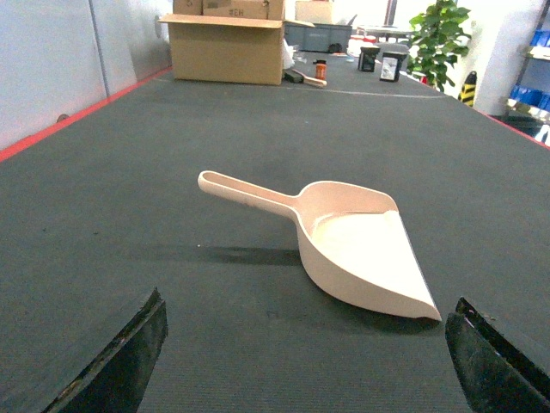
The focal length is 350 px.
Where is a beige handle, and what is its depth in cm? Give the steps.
Position in the image: (216, 184)
Endpoints: (198, 178), (293, 208)
Span in pixels = sqrt((293 - 198)**2 + (208 - 178)**2) = 100 px
Real span ~ 12.0 cm
Depth = focal length * real span / span in pixels = 350 * 12.0 / 100 = 42.0 cm
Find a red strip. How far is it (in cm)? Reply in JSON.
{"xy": [31, 139], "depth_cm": 80.3}
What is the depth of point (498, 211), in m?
0.59
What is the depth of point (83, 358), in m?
0.07
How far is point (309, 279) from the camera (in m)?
0.42
